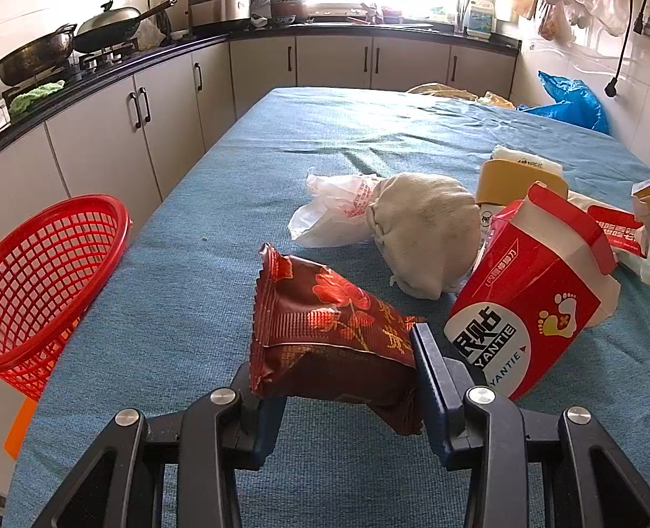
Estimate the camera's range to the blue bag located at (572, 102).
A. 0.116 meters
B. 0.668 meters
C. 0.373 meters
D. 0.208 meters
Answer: B
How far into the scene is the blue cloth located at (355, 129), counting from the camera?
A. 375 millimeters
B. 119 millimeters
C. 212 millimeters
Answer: A
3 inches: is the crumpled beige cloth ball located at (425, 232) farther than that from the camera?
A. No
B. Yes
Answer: B
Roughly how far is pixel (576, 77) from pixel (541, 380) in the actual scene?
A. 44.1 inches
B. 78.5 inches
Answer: A
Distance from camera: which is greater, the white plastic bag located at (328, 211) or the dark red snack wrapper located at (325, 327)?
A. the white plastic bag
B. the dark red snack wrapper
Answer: A
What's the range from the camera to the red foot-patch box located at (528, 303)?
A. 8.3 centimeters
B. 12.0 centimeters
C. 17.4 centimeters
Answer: B
